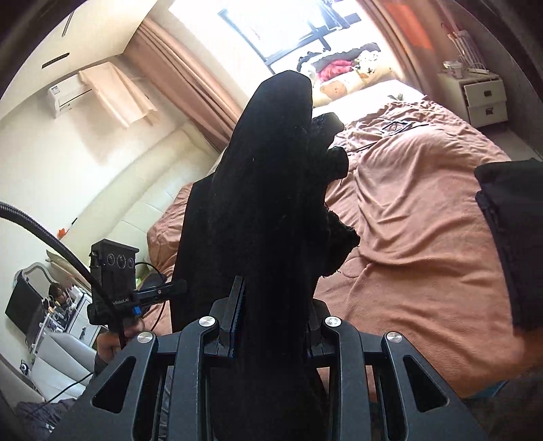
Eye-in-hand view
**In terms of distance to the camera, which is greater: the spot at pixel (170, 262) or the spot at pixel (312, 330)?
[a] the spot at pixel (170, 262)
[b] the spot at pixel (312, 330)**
a

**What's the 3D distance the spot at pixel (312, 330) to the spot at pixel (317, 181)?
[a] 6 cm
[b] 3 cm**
a

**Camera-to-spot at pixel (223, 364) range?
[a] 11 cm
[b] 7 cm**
b

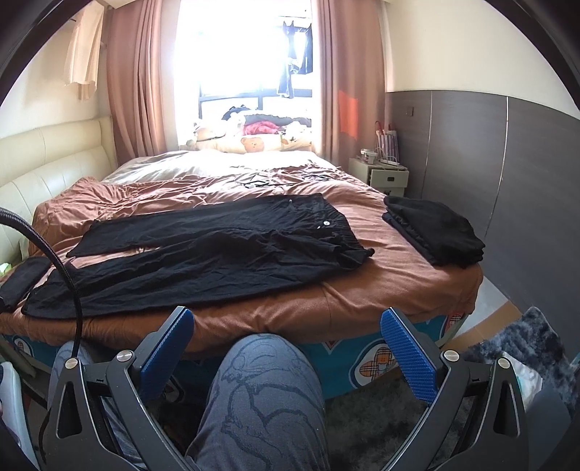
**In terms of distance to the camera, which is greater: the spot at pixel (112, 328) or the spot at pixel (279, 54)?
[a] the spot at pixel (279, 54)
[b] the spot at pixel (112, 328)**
a

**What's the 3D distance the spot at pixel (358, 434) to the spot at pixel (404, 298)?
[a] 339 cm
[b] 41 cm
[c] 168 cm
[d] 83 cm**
b

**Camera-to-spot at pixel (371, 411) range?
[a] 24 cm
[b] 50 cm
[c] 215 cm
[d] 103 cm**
b

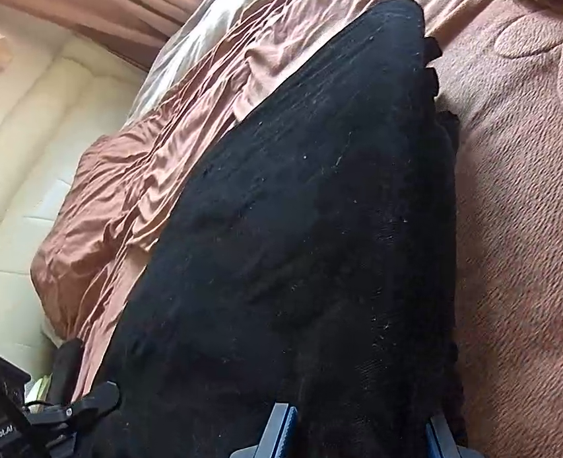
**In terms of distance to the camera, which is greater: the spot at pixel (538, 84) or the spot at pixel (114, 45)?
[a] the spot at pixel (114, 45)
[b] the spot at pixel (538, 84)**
a

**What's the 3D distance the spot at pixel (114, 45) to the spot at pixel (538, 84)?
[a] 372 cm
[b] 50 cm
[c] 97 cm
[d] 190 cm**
d

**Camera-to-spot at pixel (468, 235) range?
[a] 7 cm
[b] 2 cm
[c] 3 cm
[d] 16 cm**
d

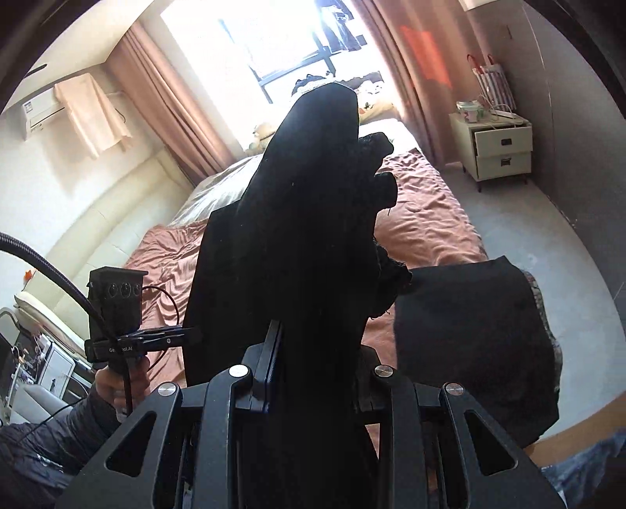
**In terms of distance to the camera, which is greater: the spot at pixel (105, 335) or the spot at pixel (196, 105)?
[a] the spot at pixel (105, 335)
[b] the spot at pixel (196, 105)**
b

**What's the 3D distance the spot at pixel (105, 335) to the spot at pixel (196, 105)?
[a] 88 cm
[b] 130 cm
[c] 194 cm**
c

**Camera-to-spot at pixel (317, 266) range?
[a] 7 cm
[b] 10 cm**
b

